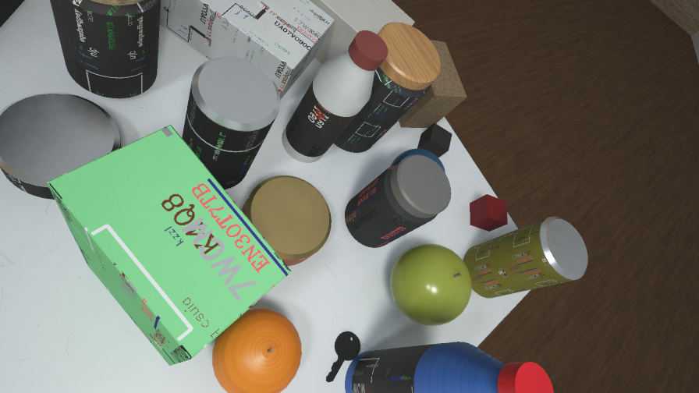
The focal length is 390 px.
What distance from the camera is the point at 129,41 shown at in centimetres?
31.4

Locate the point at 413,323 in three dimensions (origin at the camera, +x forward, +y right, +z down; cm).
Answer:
(42.6, 7.0, 13.7)

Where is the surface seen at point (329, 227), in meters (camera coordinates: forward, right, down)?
(0.386, -0.020, 0.030)

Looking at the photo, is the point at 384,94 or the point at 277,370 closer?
the point at 277,370

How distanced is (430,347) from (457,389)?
4.6 centimetres

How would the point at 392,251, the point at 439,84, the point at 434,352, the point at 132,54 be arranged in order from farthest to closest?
the point at 439,84, the point at 392,251, the point at 132,54, the point at 434,352

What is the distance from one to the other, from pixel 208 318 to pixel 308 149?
25.4 cm

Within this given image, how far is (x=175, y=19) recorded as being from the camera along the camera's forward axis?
41.0 centimetres

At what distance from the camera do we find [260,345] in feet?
0.950

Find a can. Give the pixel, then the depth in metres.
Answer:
(289,217), 0.370 metres

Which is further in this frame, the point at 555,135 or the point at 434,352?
the point at 555,135

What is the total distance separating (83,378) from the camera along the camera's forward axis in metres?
0.288

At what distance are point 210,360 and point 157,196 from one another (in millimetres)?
190

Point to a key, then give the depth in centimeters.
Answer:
(344, 352), 37.7 centimeters

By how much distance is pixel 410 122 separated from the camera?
52.2 cm

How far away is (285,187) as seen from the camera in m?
0.380

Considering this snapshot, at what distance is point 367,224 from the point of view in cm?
39.6

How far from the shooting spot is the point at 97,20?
287mm

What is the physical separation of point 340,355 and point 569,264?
240mm
